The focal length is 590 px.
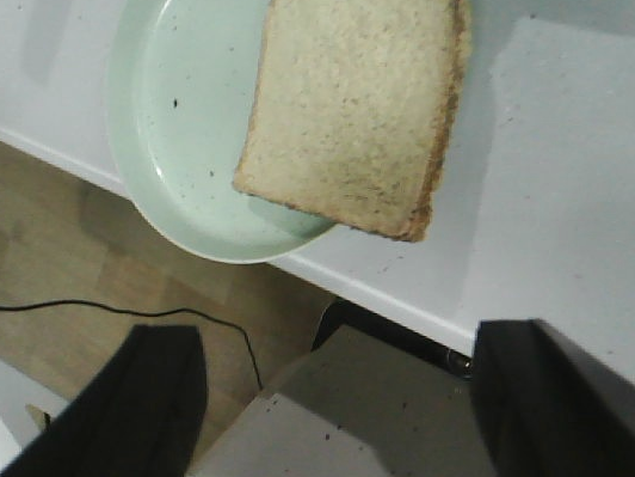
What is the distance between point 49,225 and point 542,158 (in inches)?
62.65

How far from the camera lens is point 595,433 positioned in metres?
0.09

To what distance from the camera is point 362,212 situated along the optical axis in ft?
0.77

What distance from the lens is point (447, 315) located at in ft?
0.85

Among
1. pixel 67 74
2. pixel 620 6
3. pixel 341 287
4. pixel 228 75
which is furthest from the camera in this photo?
pixel 67 74

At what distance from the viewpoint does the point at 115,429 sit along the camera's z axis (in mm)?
85

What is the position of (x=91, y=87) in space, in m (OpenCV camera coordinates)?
(-0.141, -0.094, 0.366)

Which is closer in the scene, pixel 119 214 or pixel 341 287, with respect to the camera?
pixel 341 287

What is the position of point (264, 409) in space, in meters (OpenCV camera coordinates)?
(-0.066, 0.212, 0.747)

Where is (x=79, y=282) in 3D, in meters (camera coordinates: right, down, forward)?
(-0.617, 0.113, 1.551)

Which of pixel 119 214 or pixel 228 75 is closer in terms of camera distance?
pixel 228 75

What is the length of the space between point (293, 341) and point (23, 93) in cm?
89.3

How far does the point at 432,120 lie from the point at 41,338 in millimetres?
1667

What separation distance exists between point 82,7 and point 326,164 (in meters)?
0.22

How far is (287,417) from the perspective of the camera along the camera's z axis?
0.73 m

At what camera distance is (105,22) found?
0.36m

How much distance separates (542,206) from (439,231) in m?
0.04

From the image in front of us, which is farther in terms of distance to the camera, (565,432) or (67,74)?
(67,74)

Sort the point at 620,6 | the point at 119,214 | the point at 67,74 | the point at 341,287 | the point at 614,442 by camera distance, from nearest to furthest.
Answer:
the point at 614,442 < the point at 620,6 < the point at 341,287 < the point at 67,74 < the point at 119,214

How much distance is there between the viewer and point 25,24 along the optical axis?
15.58 inches

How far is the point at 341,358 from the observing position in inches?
33.54

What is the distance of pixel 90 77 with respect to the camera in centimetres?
36.6

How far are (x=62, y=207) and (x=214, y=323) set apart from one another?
579mm
